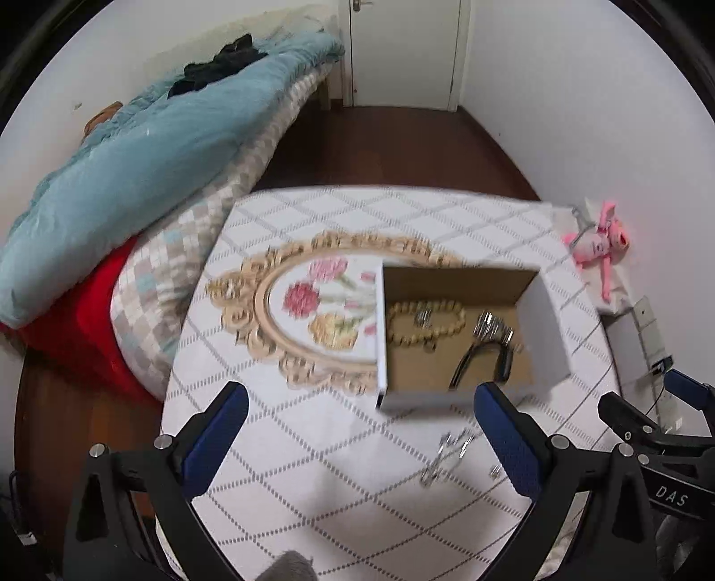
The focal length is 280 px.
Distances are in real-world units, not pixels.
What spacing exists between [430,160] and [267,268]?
1.313 meters

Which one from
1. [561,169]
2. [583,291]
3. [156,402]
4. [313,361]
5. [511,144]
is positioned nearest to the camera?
[313,361]

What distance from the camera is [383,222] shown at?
0.382 meters

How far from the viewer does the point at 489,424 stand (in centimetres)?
9.0

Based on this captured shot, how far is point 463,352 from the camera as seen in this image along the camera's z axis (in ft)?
0.903

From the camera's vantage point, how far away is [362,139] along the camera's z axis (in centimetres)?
144.3

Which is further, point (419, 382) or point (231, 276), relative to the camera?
point (231, 276)

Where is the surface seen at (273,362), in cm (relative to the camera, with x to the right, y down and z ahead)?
(-9.0, 6.2, 27.3)

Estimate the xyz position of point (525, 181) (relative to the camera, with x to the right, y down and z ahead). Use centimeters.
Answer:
(85.6, -62.8, 112.1)

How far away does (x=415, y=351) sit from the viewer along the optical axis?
0.909ft

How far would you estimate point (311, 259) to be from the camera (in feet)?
1.134

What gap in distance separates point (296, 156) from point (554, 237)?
1378 millimetres

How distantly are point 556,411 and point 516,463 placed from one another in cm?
24.8

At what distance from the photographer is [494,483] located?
200mm

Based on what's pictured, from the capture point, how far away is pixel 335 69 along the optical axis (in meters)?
1.508

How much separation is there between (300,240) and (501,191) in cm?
124.8

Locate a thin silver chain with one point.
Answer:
(447, 453)

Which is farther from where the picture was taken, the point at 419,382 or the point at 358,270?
the point at 358,270
